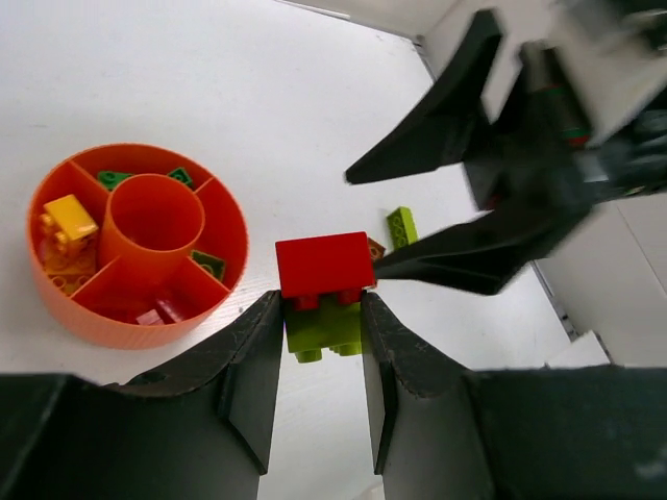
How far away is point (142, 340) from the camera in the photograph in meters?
0.291

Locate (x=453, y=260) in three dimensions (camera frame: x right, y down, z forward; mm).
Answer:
(62, 3, 214)

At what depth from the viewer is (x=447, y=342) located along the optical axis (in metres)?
0.545

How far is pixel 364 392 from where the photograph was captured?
0.444 metres

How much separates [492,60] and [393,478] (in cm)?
19.8

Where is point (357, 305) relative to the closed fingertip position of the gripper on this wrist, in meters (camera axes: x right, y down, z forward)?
(0.014, 0.002, 0.001)

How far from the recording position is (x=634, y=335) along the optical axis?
2.335 ft

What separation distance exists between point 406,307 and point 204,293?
0.295 meters

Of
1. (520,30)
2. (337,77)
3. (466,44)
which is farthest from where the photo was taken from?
(520,30)

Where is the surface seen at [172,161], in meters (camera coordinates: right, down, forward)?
(-0.135, -0.077, 0.334)

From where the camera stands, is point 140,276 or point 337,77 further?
point 337,77

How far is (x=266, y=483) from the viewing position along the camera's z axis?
0.353m

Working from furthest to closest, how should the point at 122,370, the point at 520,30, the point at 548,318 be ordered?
the point at 520,30, the point at 548,318, the point at 122,370

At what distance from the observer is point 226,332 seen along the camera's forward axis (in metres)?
0.102

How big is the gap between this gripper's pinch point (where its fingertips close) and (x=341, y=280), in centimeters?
1.6

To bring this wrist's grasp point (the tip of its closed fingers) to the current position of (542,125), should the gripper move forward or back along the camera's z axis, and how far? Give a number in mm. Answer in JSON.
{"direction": "forward", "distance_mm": 43}

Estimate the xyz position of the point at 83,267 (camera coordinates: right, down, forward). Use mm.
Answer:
(-186, 8, 298)

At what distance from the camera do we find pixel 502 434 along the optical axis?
0.032 m

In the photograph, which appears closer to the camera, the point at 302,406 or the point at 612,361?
the point at 302,406

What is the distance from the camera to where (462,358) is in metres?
0.547

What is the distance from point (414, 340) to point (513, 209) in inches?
4.55

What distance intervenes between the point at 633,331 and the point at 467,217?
1.184 feet

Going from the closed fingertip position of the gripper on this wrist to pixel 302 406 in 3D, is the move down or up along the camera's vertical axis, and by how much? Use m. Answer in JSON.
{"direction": "down", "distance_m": 0.132}

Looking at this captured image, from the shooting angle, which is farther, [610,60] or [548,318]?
[548,318]

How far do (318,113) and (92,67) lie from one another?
0.289 meters

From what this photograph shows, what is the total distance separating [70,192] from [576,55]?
32.1cm

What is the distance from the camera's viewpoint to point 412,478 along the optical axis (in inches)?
2.63
